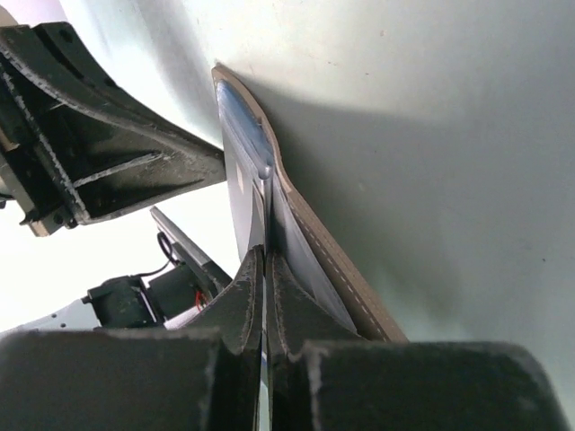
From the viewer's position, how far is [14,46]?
0.169m

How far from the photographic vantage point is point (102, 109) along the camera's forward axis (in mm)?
183

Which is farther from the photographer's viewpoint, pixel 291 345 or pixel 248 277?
pixel 248 277

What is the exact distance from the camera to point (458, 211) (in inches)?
3.68

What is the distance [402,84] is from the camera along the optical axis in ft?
0.299

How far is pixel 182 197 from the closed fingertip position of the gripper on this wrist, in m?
0.284

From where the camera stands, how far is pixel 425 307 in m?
0.121

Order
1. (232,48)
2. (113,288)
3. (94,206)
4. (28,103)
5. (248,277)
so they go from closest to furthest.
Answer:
(248,277), (232,48), (28,103), (94,206), (113,288)

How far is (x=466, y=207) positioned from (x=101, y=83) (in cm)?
19.0

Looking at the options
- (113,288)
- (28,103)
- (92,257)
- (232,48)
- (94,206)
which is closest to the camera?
(232,48)

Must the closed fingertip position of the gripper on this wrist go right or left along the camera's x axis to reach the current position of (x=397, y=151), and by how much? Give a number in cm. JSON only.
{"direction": "right", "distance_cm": 3.7}

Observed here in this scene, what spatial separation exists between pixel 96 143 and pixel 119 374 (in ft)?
0.637

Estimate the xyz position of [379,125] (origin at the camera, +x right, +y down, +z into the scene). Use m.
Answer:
(0.024, -0.024, 0.104)

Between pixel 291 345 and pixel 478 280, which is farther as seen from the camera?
pixel 478 280

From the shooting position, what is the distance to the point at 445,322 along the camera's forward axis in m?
0.116

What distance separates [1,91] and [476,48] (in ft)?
0.652

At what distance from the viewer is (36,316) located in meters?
0.745

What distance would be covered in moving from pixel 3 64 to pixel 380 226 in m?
0.183

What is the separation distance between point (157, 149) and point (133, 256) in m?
0.686

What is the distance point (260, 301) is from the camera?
94mm

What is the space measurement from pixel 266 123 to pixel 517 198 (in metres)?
0.091

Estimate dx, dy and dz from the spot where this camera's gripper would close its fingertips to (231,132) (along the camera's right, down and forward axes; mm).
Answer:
(-15, -52, 16)

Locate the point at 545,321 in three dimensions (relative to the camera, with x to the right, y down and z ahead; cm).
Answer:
(5.6, 2.3, 8.6)

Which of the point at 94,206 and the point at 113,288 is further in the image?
the point at 113,288

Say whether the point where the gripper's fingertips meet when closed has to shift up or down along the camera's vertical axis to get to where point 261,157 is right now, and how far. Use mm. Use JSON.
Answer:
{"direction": "up", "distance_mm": 38}

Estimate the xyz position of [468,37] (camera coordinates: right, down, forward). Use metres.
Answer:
(0.034, -0.033, 0.073)

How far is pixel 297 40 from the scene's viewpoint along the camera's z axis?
0.119 meters
